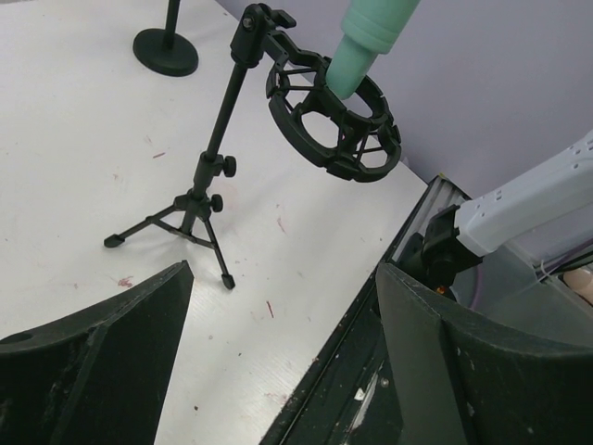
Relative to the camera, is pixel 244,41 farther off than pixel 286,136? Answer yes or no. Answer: Yes.
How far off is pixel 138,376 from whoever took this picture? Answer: 101 mm.
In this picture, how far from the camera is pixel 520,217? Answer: 423 mm.
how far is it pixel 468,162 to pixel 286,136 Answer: 657 mm.
